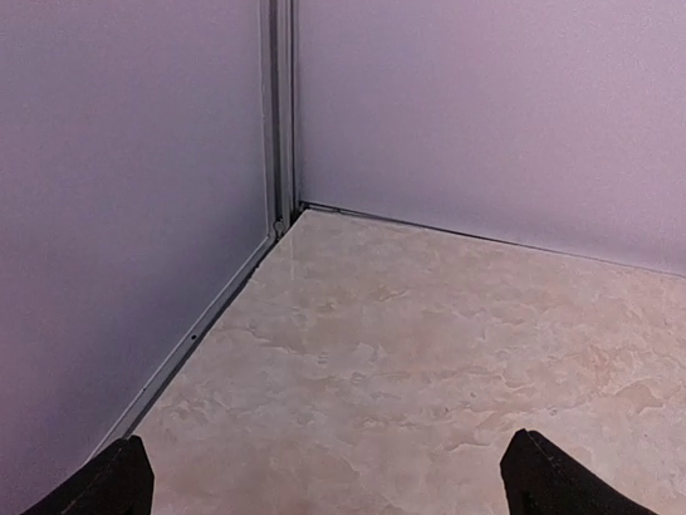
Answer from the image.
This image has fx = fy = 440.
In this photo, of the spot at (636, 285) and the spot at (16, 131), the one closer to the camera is the spot at (16, 131).
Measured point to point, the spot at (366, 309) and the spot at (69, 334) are 22.1 cm apart.
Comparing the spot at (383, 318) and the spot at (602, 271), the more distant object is the spot at (602, 271).
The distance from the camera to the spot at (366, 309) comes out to 35.4 cm.
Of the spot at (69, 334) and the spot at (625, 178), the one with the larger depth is the spot at (625, 178).
